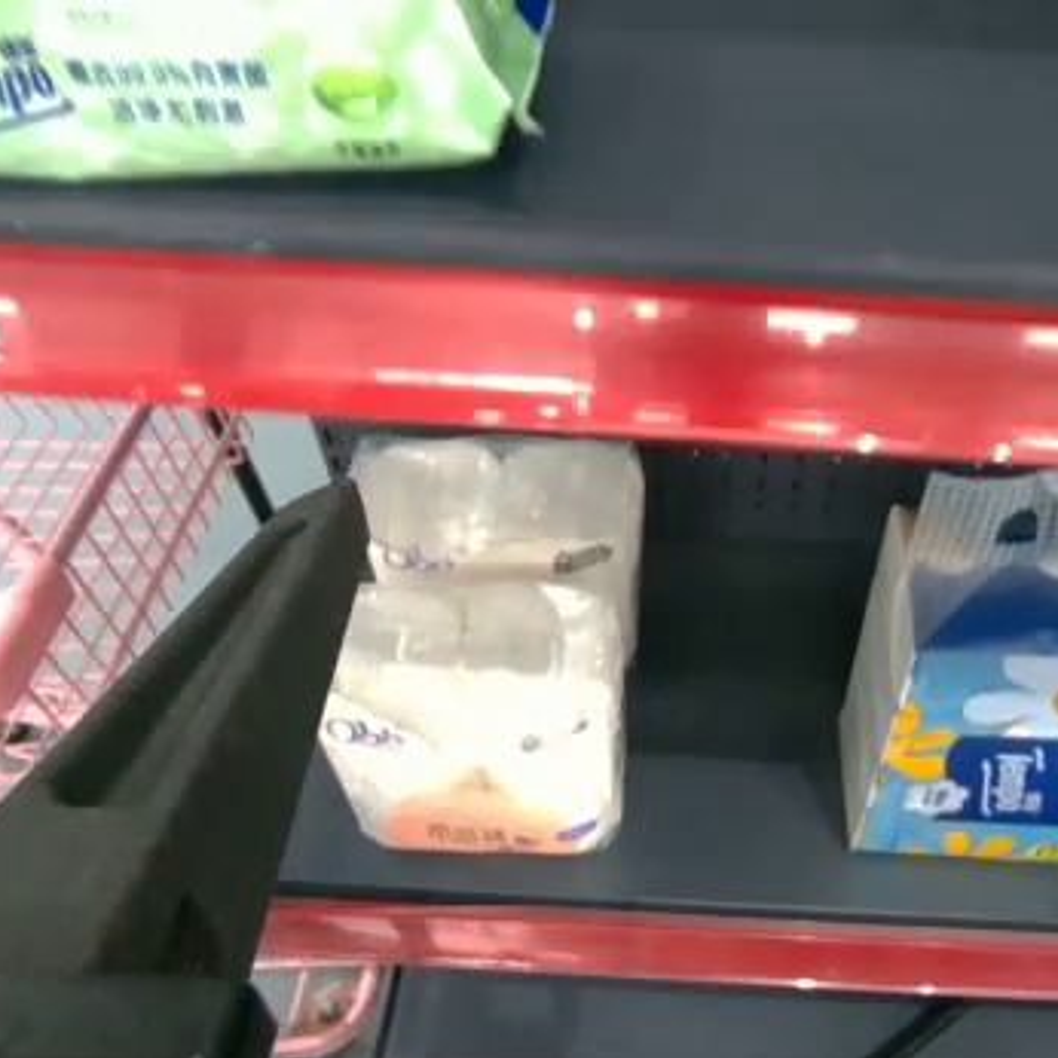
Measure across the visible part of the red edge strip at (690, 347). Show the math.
Physical size ≈ 3.7 cm
Opposite edges: (684, 437), (695, 287)
Size in the image = √((695 − 684)² + (437 − 287)²) = 150 px
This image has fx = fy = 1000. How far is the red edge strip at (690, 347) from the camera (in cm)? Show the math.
Distance = focal length × physical size ÷ size in the image = 1000 × 3.7 ÷ 150 = 24.7 cm
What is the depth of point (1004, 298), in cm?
24.9
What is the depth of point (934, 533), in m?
0.46
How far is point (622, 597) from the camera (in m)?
0.60
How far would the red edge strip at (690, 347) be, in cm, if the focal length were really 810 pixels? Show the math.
Distance = focal length × physical size ÷ size in the image = 810 × 3.7 ÷ 150 = 20.0 cm
